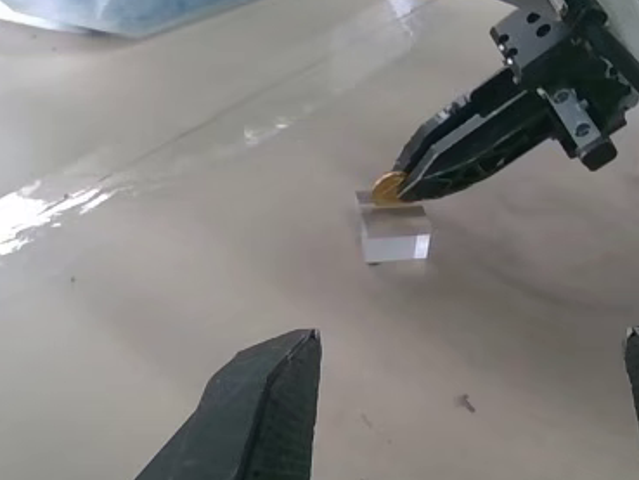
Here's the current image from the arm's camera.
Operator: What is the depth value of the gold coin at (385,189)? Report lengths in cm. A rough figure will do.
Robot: 31
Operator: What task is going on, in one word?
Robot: Insertion
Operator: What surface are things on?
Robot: A shiny, light beige-grey surface
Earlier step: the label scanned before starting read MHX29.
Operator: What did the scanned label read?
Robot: MHX29
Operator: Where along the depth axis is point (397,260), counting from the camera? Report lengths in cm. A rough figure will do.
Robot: 30
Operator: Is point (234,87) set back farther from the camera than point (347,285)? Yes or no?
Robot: yes
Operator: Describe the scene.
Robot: A black robotic gripper reaches in from the upper right, holding a round gold disc at a small clear block. The block sits on a shiny, light beige-grey surface with a few specks on it. Dark gripper fingers show at the bottom and right edge, and something pale blue is at the top left.
